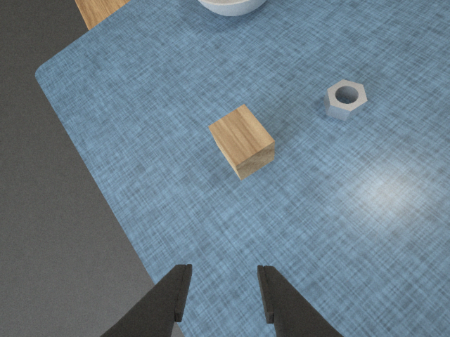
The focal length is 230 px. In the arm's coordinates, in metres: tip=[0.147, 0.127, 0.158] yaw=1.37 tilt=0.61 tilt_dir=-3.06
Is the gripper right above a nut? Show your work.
Nut: pixel (346, 93)
Spot straight below the gripper: (250, 260)
Error right in the image ≈ 0.101 m
Error up in the image ≈ 0.157 m
Image right, in the arm's axes = (cos(yaw), sin(yaw)) = (cos(1.37), sin(1.37)) = (0.199, 0.980)
Image up, in the arm's axes = (-sin(yaw), cos(yaw)) = (-0.980, 0.199)
Move = error right × image right + error up × image up = 0.101 × (0.199, 0.980) + 0.157 × (-0.980, 0.199) = (-0.134, 0.130) m
Goal = tip + move = (0.147, 0.127) + (-0.134, 0.130) = (0.013, 0.257) m
Length of the move = √((-0.134)² + 0.130²) = 0.187 m
Lined up (within 0.02 m)? 0.187 ≥ 0.02, so no
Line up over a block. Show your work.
Block: pixel (243, 141)
Spot straight below the gripper: (250, 260)
Error right in the image ≈ 0.000 m
Error up in the image ≈ 0.095 m
Image right, in the arm's axes = (cos(yaw), sin(yaw)) = (cos(1.37), sin(1.37)) = (0.199, 0.980)
Image up, in the arm's axes = (-sin(yaw), cos(yaw)) = (-0.980, 0.199)
Move = error right × image right + error up × image up = 0.000 × (0.199, 0.980) + 0.095 × (-0.980, 0.199) = (-0.093, 0.019) m
Goal = tip + move = (0.147, 0.127) + (-0.093, 0.019) = (0.054, 0.146) m
Length of the move = √((-0.093)² + 0.019²) = 0.095 m
Lined up already (within 0.02 m)? 0.095 ≥ 0.02, so no
